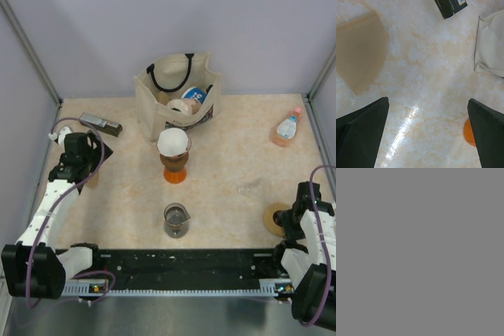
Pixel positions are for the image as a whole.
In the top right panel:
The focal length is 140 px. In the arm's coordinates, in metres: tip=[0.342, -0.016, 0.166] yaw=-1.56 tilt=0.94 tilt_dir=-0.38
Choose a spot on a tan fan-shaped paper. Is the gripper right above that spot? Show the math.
Tan fan-shaped paper: at (355, 52)
Where the gripper would land: (394, 91)
Offset right in the image ≈ -0.072 m
Offset up in the image ≈ 0.074 m
Image right, in the arm's axes = (cos(yaw), sin(yaw)) = (cos(-1.56), sin(-1.56)) = (0.011, -1.000)
Image up, in the arm's axes = (-sin(yaw), cos(yaw)) = (1.000, 0.011)
Move = offset right × image right + offset up × image up = -0.072 × (0.011, -1.000) + 0.074 × (1.000, 0.011) = (0.073, 0.073) m
Goal = tip + move = (0.342, -0.016) + (0.073, 0.073) = (0.415, 0.057) m
Distance to move = √(0.073² + 0.073²) = 0.103 m
Lined up (within 0.02 m)? 0.103 ≥ 0.02, so no
